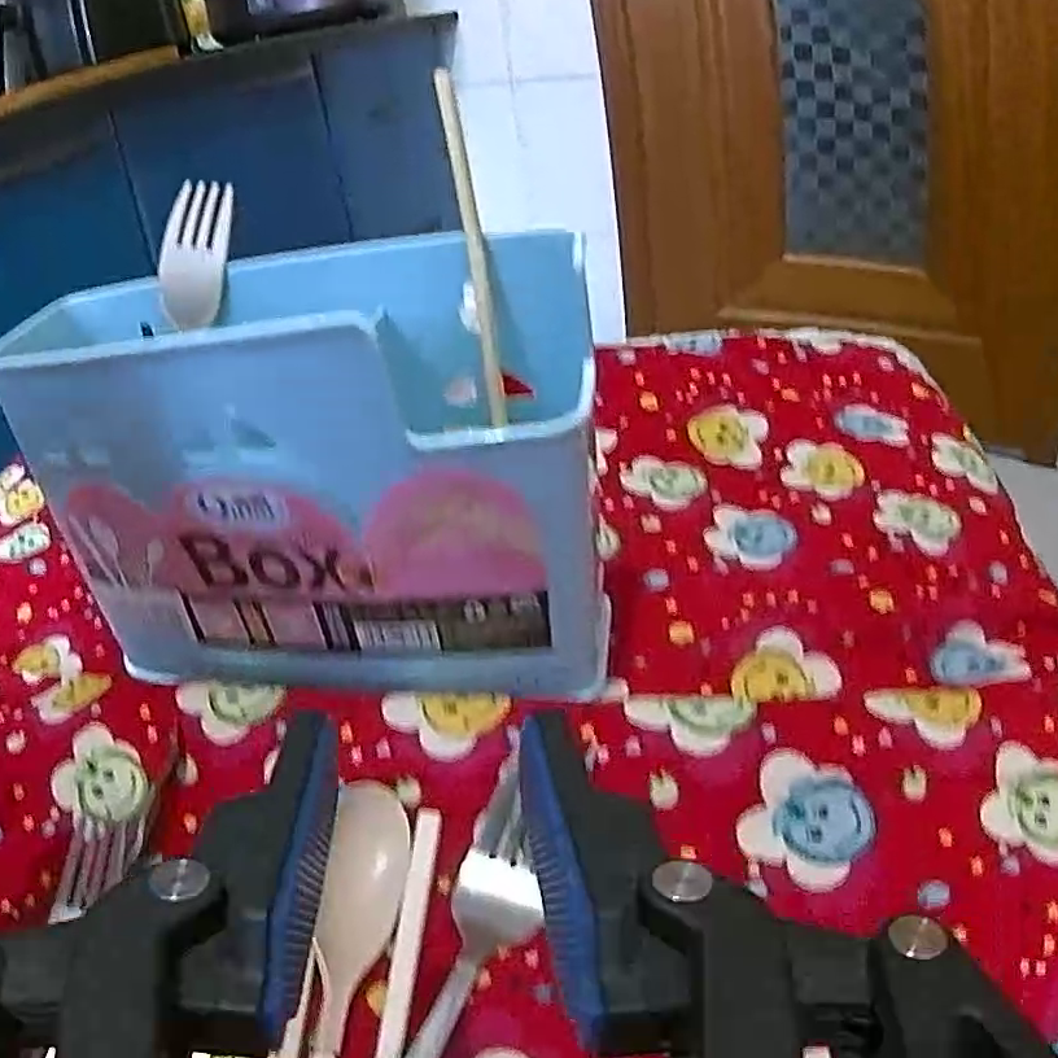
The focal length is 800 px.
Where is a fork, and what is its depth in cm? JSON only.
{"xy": [201, 218], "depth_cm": 25.1}
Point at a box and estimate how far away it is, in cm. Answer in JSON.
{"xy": [288, 493], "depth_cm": 21.8}
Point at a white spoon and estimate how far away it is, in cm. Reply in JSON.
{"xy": [367, 856], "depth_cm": 20.9}
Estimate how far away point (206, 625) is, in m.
0.268
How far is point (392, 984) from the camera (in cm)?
17.8
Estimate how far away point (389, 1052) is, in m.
0.162
